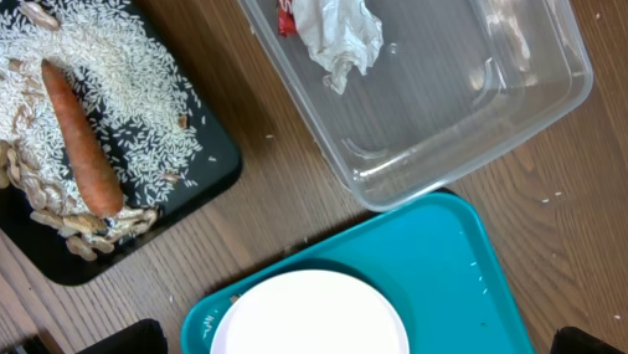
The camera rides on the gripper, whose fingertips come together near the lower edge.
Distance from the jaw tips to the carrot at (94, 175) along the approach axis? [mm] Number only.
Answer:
223
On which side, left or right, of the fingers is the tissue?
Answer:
left
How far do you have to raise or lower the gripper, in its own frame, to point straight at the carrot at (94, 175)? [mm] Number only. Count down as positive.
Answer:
50
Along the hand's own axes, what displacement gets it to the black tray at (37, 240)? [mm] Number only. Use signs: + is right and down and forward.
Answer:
-259, 98, 203
